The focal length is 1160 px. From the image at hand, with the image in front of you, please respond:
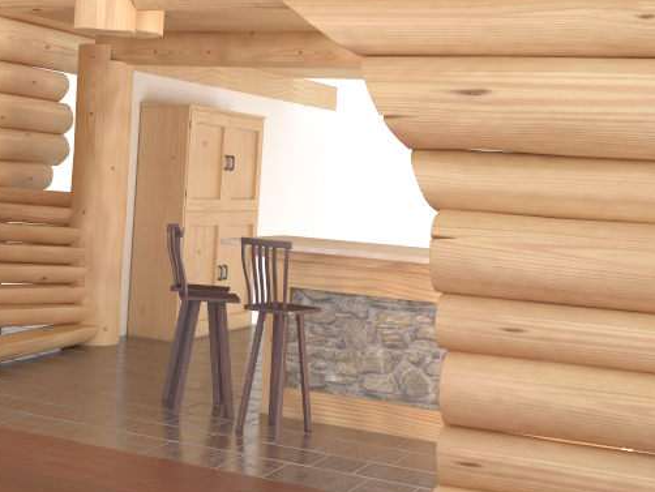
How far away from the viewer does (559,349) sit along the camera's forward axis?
20.1ft

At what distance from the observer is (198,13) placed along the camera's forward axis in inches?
369

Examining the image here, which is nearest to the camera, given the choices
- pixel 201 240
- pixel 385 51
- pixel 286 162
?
pixel 385 51

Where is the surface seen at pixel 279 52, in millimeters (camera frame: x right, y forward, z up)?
(-422, 10270, 1724)

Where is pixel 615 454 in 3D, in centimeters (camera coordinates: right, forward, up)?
(144, 613, -105)

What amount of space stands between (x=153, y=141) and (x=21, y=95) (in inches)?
62.0

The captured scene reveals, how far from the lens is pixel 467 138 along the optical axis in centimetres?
627

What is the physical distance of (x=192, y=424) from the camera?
8009 millimetres

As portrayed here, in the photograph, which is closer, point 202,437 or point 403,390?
point 202,437

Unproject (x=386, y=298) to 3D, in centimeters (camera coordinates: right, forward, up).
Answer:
(41, 826, -36)

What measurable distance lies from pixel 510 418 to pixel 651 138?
1.60m

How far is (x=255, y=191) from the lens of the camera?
13.1 meters

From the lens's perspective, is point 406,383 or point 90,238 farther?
point 90,238

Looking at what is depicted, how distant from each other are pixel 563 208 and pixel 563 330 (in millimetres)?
637

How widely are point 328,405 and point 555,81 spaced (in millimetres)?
3290

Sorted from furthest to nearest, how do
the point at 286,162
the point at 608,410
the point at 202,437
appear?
the point at 286,162 > the point at 202,437 > the point at 608,410

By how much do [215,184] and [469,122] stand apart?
20.9 ft

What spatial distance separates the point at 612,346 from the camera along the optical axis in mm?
6028

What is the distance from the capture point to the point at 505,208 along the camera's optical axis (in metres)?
6.33

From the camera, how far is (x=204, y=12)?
30.4 feet

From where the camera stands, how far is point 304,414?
811 cm

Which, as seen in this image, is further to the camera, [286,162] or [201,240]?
[286,162]

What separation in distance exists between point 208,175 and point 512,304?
6.31 meters
